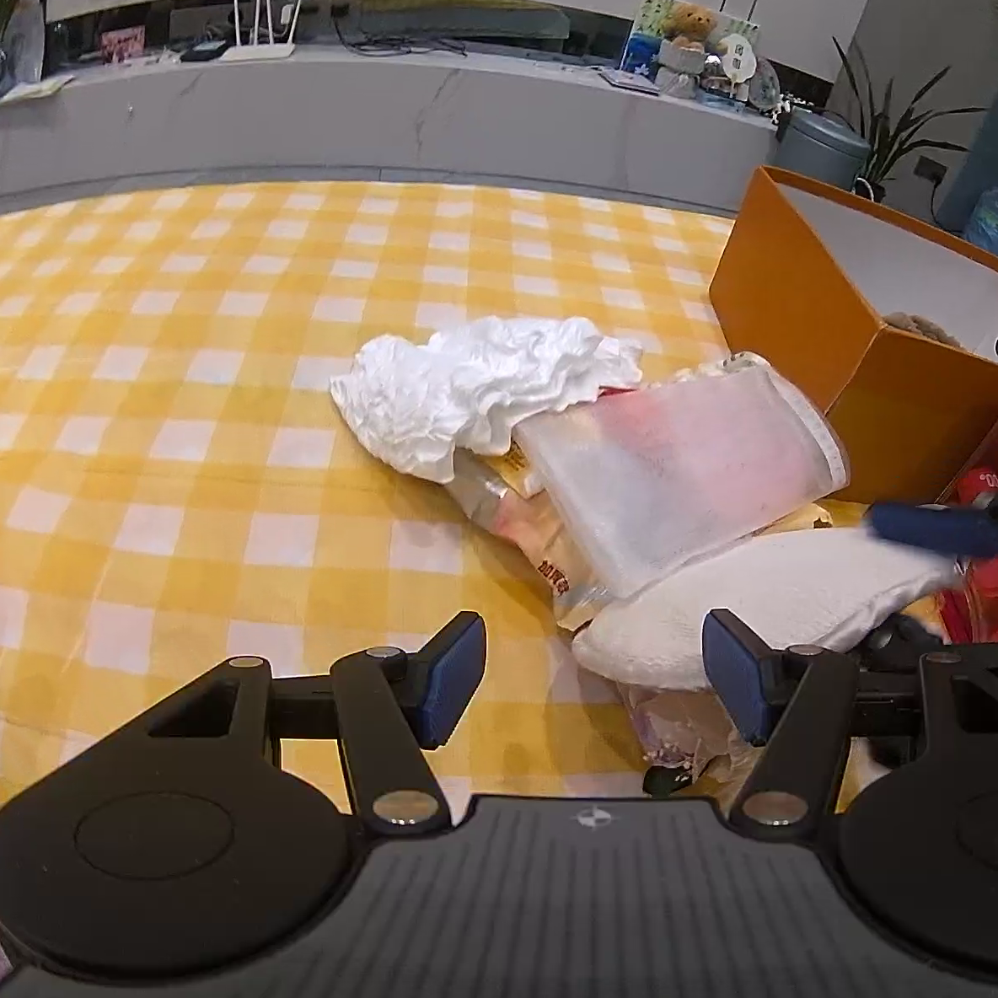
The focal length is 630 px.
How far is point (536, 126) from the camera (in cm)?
150.5
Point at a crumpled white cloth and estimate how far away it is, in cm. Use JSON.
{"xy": [481, 389], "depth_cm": 24.5}
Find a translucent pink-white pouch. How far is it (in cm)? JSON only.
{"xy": [675, 469], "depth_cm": 26.8}
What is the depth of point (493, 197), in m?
0.513
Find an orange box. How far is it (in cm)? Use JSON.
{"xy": [886, 367], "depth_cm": 27.9}
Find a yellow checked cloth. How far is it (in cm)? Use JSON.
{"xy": [169, 418], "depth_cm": 27.0}
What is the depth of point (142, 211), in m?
0.396
